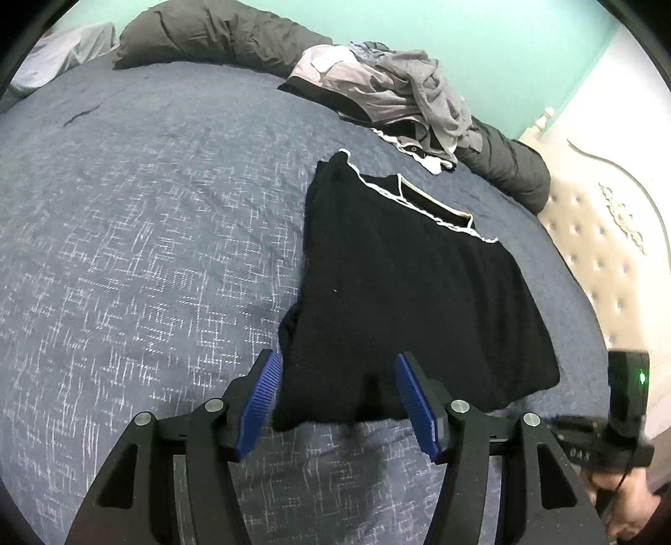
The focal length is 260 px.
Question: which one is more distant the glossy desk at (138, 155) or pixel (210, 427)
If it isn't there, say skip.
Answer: skip

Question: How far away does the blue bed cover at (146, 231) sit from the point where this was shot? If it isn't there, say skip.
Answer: Roughly 15.4 cm from the viewpoint.

